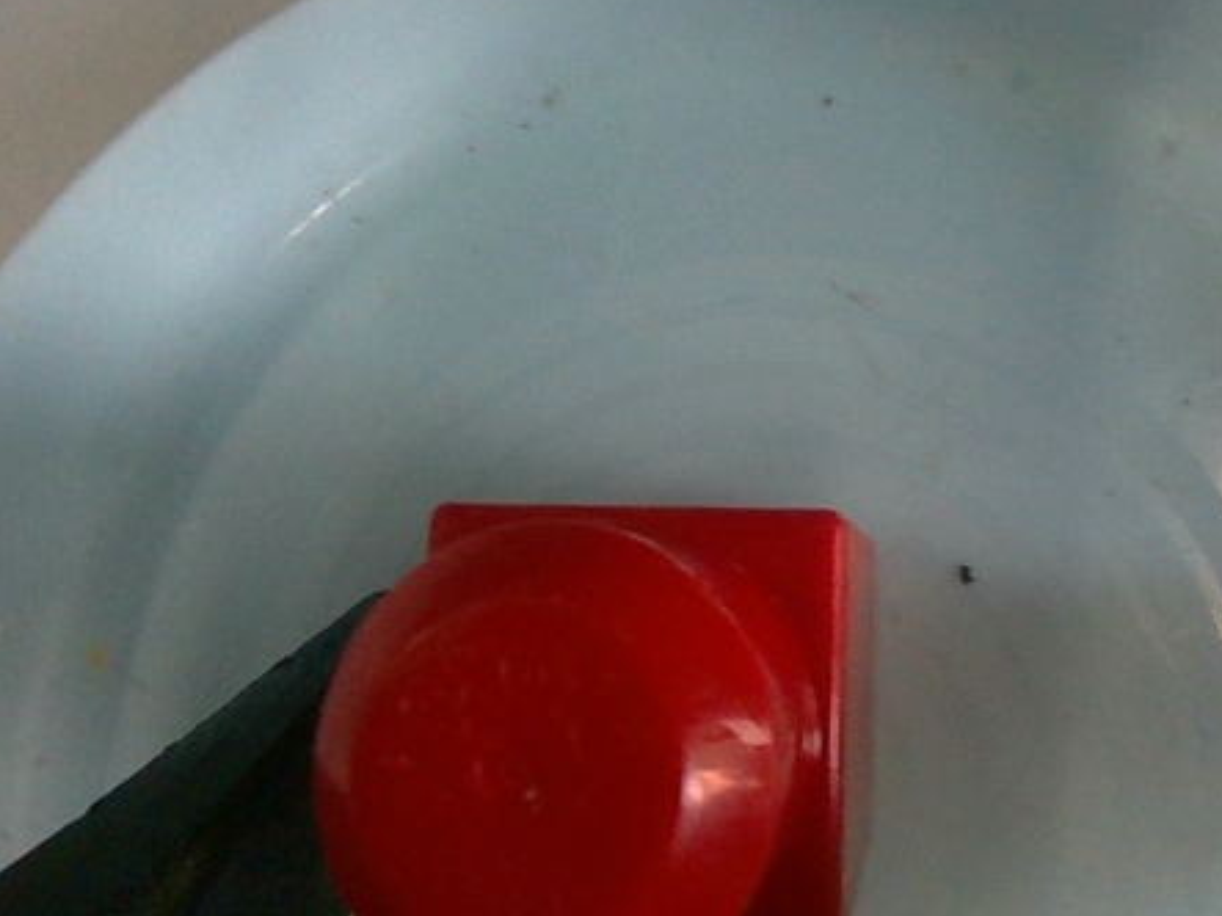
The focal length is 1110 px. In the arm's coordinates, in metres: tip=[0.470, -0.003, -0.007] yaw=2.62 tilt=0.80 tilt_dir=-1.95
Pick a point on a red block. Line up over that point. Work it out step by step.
Red block: at (624, 738)
Spot straight below the gripper: (862, 638)
Error right in the picture ≈ -0.012 m
Error up in the picture ≈ -0.008 m
Picture right, in the arm's axes = (cos(yaw), sin(yaw)) = (cos(2.62), sin(2.62)) = (-0.867, 0.498)
Picture up, in the arm's axes = (-sin(yaw), cos(yaw)) = (-0.498, -0.867)
Move = error right × picture right + error up × picture up = -0.012 × (-0.867, 0.498) + (-0.008) × (-0.498, -0.867) = (0.014, 0.001) m
New position = tip + move = (0.470, -0.003) + (0.014, 0.001) = (0.484, -0.002) m
Length of the move = √(0.014² + 0.001²) = 0.014 m
Lined up already (within 0.02 m)? 0.014 < 0.02, so yes
